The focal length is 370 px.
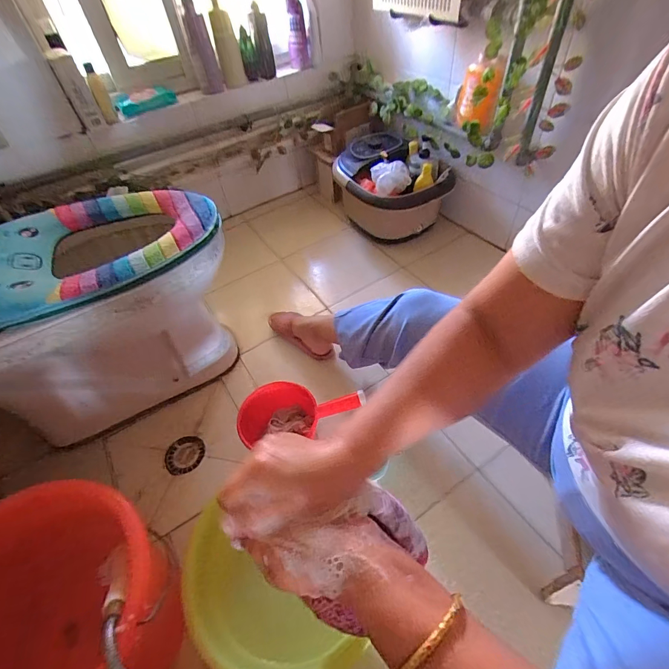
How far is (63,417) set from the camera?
2.758 feet

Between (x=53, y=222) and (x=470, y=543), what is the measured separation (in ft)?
3.516

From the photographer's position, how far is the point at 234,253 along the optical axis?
1.320 meters

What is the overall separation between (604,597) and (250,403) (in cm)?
65.6

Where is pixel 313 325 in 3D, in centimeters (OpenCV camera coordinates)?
(-5.3, -2.2, 93.0)

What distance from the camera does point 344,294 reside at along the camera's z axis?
3.772 ft

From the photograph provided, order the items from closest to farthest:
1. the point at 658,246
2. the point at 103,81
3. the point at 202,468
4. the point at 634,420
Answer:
the point at 658,246
the point at 634,420
the point at 202,468
the point at 103,81

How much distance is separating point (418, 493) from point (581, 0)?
3.235 ft

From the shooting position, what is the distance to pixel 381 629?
0.231m

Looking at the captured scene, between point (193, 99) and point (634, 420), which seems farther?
point (193, 99)

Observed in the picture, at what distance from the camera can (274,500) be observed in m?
0.273

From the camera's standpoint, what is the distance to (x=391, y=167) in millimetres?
1077

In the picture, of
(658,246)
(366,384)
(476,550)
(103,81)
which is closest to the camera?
(658,246)

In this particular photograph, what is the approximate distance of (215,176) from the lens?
1324 millimetres

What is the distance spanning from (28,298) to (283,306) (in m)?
0.698

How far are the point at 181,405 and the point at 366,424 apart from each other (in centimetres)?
75.7

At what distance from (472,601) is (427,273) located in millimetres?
885

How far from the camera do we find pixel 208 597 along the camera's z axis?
0.587 m

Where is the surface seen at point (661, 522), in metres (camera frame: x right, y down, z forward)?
(0.182, 0.105, 0.205)

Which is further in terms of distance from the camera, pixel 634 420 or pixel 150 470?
pixel 150 470

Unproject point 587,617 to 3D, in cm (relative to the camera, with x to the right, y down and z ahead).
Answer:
(25.1, 28.1, 36.6)

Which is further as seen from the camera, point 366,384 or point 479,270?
point 479,270

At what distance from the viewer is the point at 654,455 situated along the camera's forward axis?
208 millimetres
